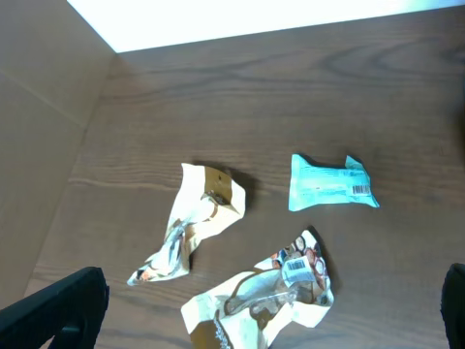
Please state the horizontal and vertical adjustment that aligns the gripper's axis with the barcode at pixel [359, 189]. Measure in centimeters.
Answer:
right 14.2; down 13.4
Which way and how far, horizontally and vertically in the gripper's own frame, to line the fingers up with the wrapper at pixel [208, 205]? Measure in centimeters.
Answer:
left 7.0; down 17.8
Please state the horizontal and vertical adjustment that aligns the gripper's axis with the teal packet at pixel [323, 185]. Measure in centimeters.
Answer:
right 9.5; down 13.6
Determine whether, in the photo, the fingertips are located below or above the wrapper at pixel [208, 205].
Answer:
below
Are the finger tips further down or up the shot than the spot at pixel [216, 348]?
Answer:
up
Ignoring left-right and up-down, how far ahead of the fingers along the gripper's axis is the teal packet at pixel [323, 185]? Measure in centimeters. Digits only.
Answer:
32.0
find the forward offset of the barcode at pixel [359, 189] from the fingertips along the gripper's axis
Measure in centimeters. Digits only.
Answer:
30.4
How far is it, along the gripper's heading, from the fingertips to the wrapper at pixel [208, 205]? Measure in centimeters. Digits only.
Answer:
33.6
